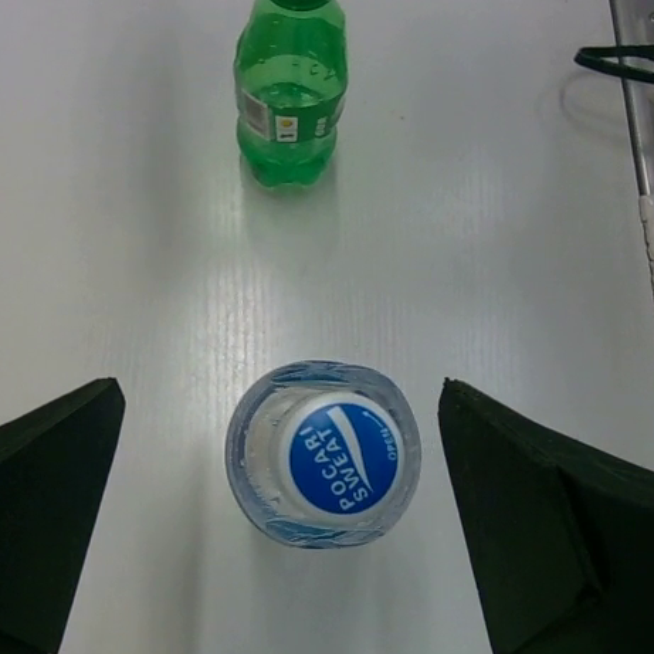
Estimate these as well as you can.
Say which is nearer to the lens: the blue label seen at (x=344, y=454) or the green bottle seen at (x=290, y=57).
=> The blue label is nearer the lens.
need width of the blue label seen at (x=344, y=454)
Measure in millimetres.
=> About 25 mm, judging by the image.
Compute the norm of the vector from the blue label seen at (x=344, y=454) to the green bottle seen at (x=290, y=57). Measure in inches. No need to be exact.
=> Roughly 8 in in a straight line.
